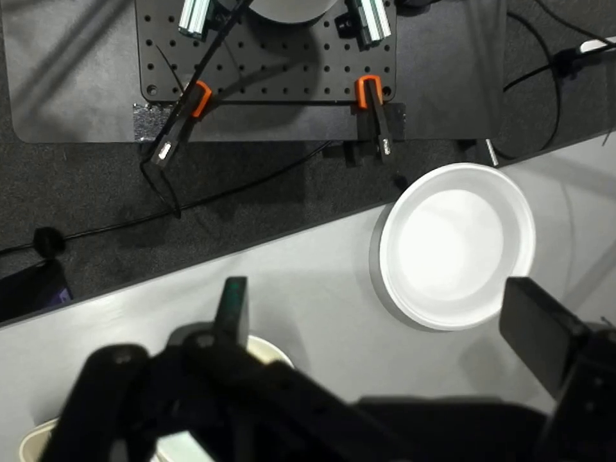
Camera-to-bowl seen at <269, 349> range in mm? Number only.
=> 575
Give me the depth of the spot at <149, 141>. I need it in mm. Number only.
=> 544
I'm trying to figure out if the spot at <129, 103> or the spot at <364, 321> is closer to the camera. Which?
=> spot at <129, 103>
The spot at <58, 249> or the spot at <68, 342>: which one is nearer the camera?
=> spot at <68, 342>
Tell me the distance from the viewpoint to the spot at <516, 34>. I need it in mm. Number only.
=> 1380
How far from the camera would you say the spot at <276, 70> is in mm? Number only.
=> 556
